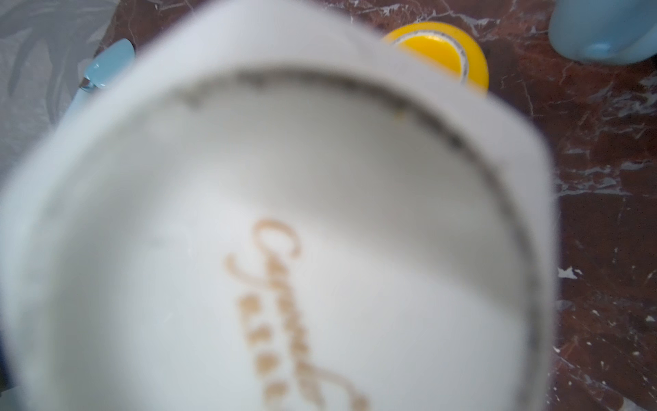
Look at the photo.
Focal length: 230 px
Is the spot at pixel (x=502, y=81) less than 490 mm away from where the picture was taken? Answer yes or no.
Yes

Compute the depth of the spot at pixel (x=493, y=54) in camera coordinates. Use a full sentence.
The image puts the spot at pixel (x=493, y=54) at a depth of 217 mm.

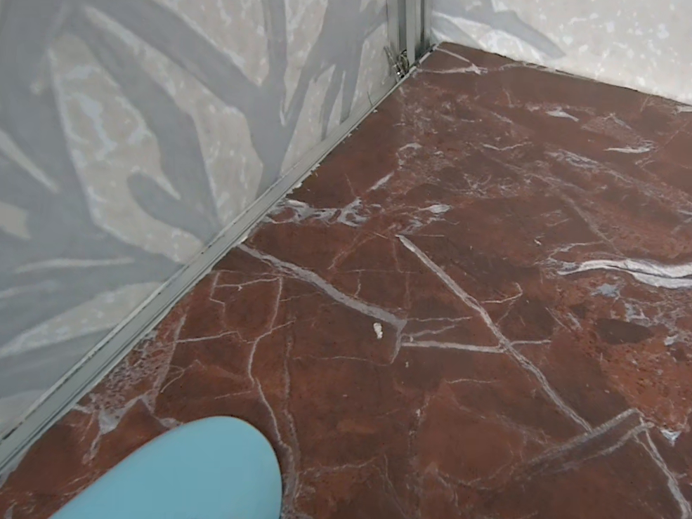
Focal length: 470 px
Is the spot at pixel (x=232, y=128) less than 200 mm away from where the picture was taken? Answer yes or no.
No

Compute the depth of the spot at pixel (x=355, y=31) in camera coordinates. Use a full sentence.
The image puts the spot at pixel (x=355, y=31) at a depth of 425 mm.

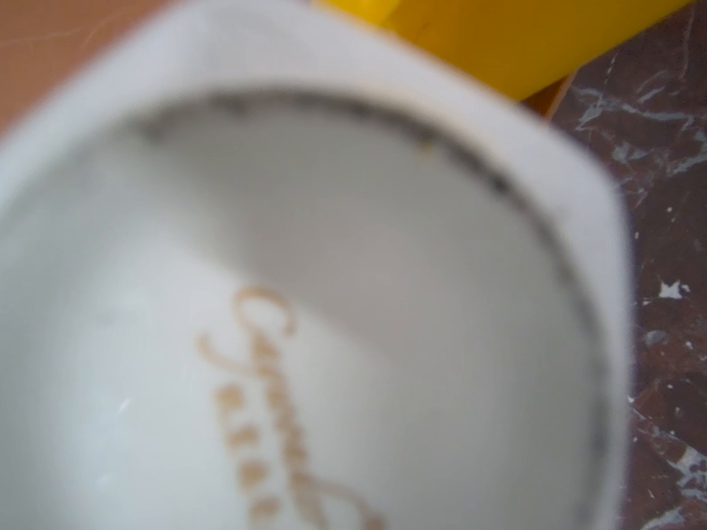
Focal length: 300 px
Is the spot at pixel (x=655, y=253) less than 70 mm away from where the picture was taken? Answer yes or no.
No

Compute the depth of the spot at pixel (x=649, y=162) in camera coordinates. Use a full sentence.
The image puts the spot at pixel (x=649, y=162) at a depth of 156 mm.

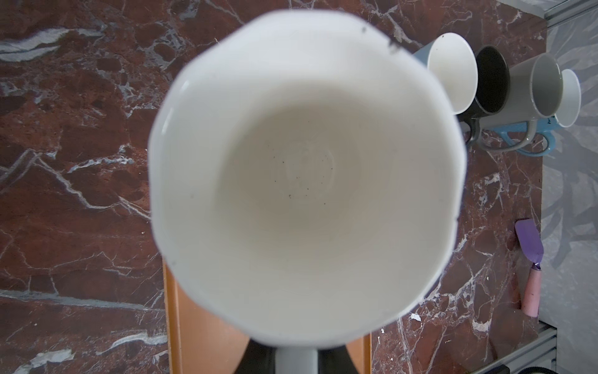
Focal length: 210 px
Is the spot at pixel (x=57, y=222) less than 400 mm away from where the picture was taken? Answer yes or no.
Yes

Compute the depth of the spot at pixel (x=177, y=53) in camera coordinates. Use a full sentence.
The image puts the spot at pixel (x=177, y=53) at a depth of 236 mm.

